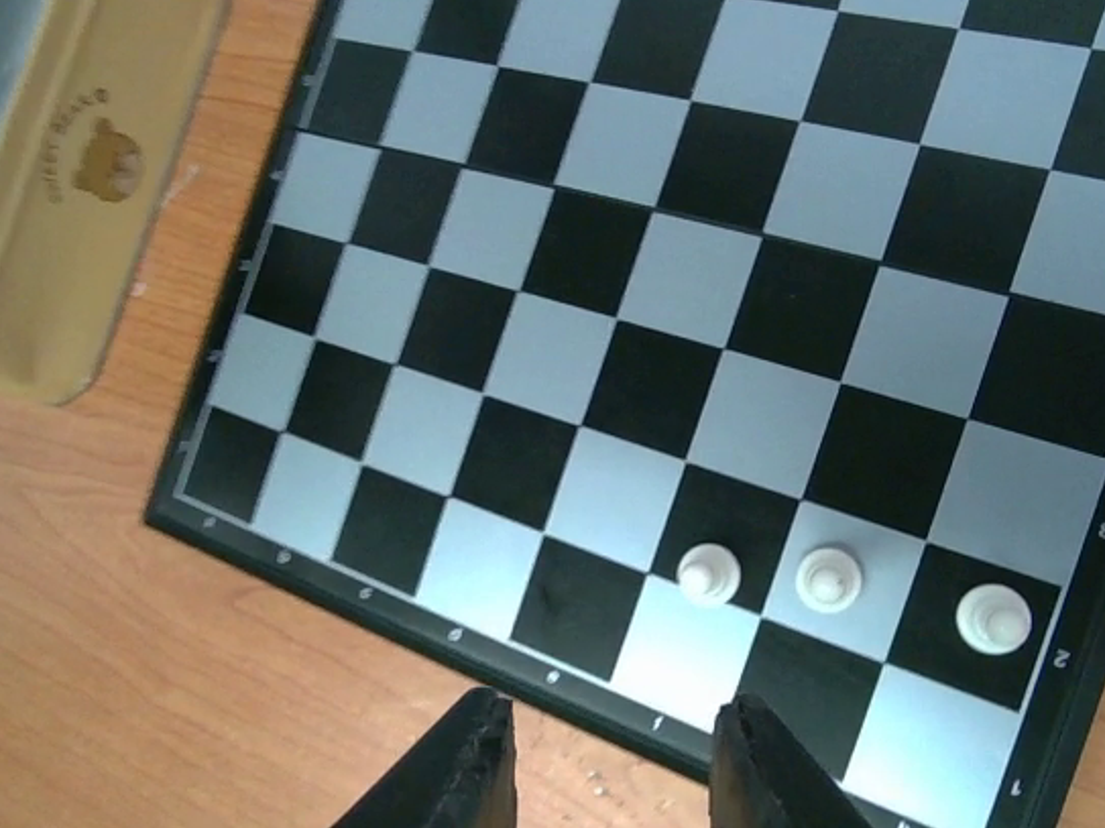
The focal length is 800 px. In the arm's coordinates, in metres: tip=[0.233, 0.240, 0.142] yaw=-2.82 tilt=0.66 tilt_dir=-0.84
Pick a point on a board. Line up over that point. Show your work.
Board: pixel (631, 265)
Spot straight below the gripper: (754, 630)
Offset right in the picture ≈ -0.031 m
Offset up in the picture ≈ 0.100 m
Picture right, in the arm's axes = (cos(yaw), sin(yaw)) = (cos(-2.82), sin(-2.82)) = (-0.949, -0.316)
Picture up, in the arm's axes = (-sin(yaw), cos(yaw)) = (0.316, -0.949)
Move = offset right × picture right + offset up × picture up = -0.031 × (-0.949, -0.316) + 0.100 × (0.316, -0.949) = (0.061, -0.085) m
Target = tip + move = (0.233, 0.240) + (0.061, -0.085) = (0.294, 0.155) m
Length of the move = √(0.061² + (-0.085)²) = 0.105 m
Lined up to begin with (within 0.02 m)? 0.105 ≥ 0.02, so no
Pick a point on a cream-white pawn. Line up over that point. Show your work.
Cream-white pawn: pixel (707, 570)
Spot straight below the gripper: (754, 630)
Offset right in the picture ≈ -0.011 m
Offset up in the picture ≈ 0.015 m
Picture right, in the arm's axes = (cos(yaw), sin(yaw)) = (cos(-2.82), sin(-2.82)) = (-0.949, -0.316)
Picture up, in the arm's axes = (-sin(yaw), cos(yaw)) = (0.316, -0.949)
Move = offset right × picture right + offset up × picture up = -0.011 × (-0.949, -0.316) + 0.015 × (0.316, -0.949) = (0.015, -0.011) m
Target = tip + move = (0.233, 0.240) + (0.015, -0.011) = (0.248, 0.229) m
Length of the move = √(0.015² + (-0.011)²) = 0.019 m
Lined up to begin with (within 0.02 m)? 0.019 < 0.02, so yes
